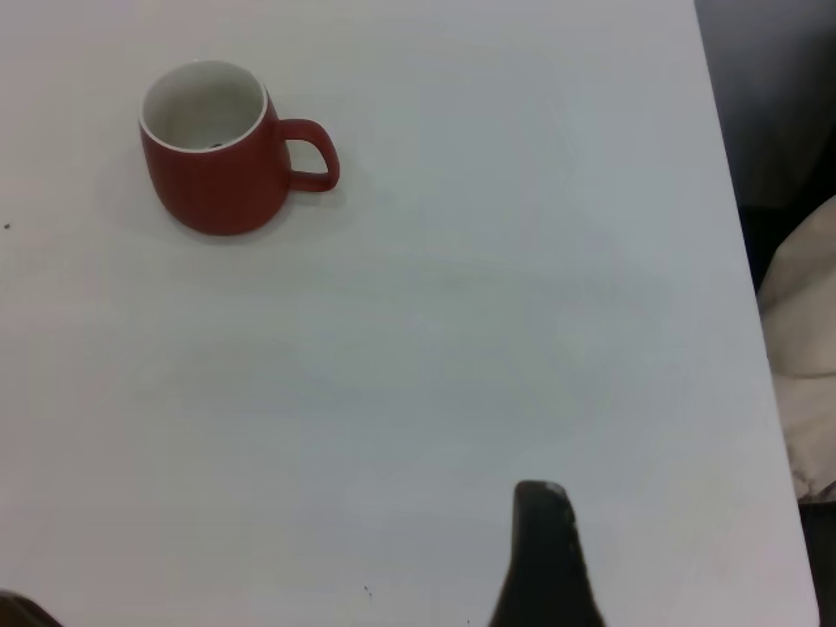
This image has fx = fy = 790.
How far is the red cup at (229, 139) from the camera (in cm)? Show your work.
Physical span ≈ 10.5 cm
Edge pixels: (189, 64), (271, 217)
Span in pixels = √((271 - 189)² + (217 - 64)²) = 174 px
Depth = focal length × physical span / span in pixels = 790 × 10.5 / 174 = 47.7 cm
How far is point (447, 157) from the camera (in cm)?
57.2
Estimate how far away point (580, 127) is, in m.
0.590
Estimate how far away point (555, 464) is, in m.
0.460
